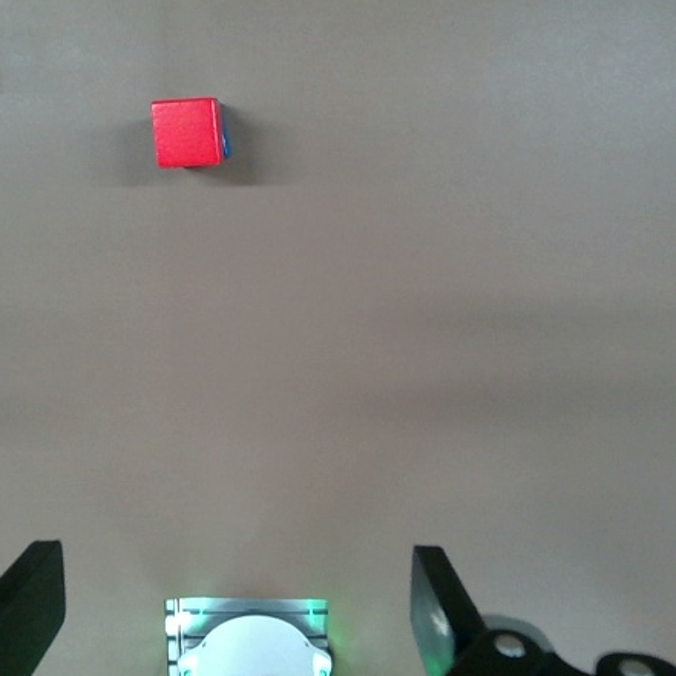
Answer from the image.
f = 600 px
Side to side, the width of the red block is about 5.5 centimeters.
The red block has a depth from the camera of 45.9 centimeters.
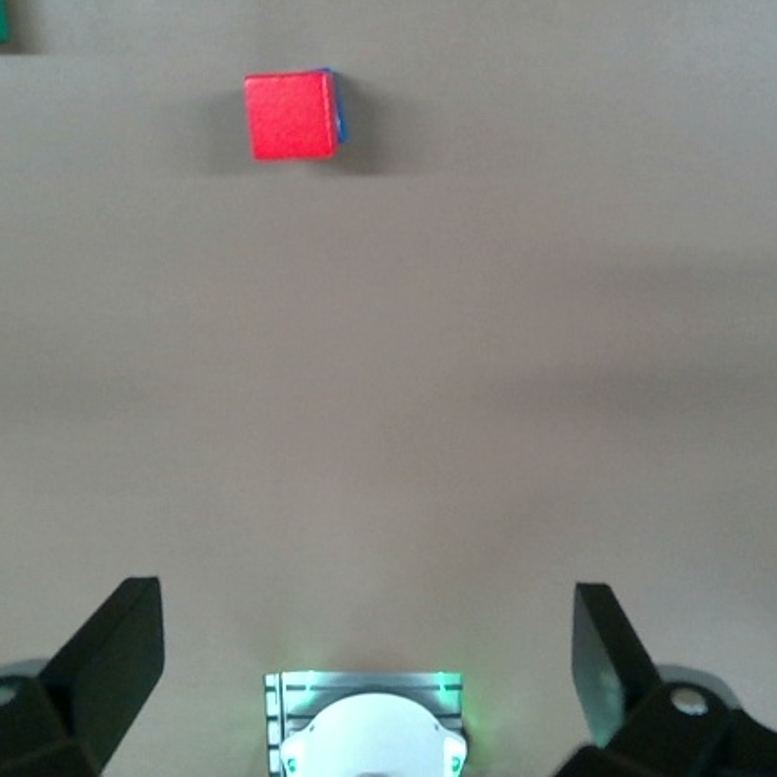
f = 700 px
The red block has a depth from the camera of 42.1 centimeters.
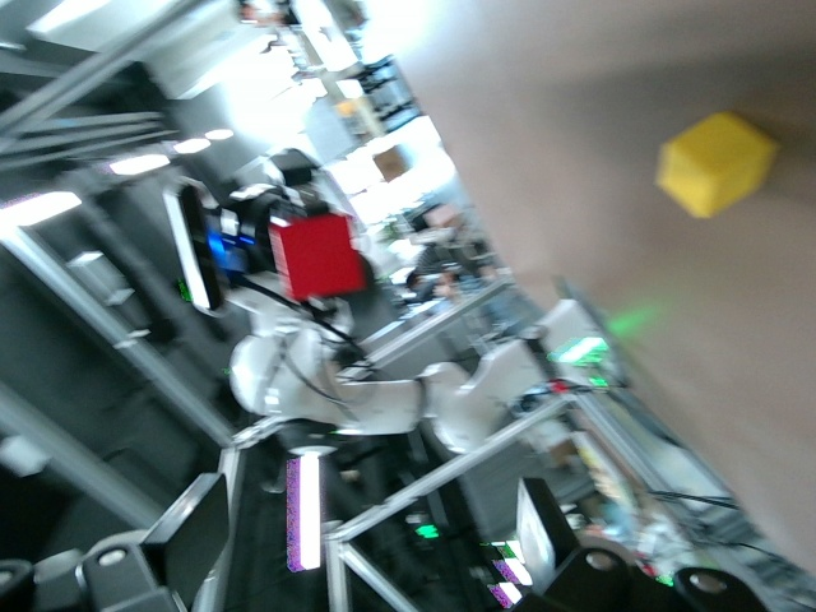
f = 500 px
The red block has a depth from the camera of 32.7 centimeters.
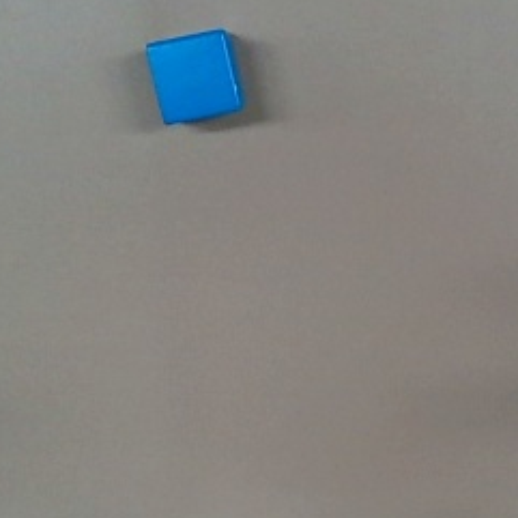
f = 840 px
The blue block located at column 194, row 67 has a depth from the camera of 51.0 centimeters.
